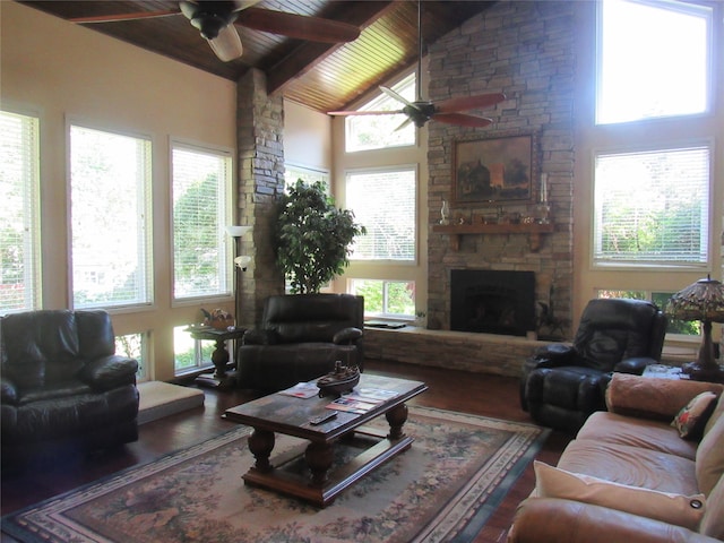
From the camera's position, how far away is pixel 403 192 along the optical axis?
7.43 m

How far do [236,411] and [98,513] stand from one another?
89cm

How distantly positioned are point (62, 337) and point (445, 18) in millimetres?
5451

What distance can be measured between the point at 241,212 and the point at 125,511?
3.96 meters

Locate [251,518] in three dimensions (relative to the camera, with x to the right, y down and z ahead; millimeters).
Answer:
(-594, 1331, 2828)

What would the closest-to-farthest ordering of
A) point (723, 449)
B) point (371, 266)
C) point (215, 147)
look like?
point (723, 449)
point (215, 147)
point (371, 266)

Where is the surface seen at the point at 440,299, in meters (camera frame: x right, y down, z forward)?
(1.03, 0.36, 6.91)

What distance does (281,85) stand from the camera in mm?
6238

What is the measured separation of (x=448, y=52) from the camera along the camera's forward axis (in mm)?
6766

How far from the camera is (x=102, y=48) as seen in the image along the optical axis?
15.9 feet

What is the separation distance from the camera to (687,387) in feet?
10.0

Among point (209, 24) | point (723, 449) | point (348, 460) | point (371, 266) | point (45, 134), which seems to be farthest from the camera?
point (371, 266)

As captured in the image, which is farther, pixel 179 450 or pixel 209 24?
pixel 179 450

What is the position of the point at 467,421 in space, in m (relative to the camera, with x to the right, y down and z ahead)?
(0.89, 1.26, 4.41)

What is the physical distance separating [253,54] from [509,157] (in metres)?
3.24

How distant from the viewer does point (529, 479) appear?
3.31 m

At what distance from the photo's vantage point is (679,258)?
5703 mm

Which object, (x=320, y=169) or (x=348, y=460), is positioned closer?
(x=348, y=460)

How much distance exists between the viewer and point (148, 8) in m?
4.77

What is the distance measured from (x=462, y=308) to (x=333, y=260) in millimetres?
1773

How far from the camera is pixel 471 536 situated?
2660mm

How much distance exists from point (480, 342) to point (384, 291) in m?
1.91

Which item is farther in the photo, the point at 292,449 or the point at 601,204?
the point at 601,204
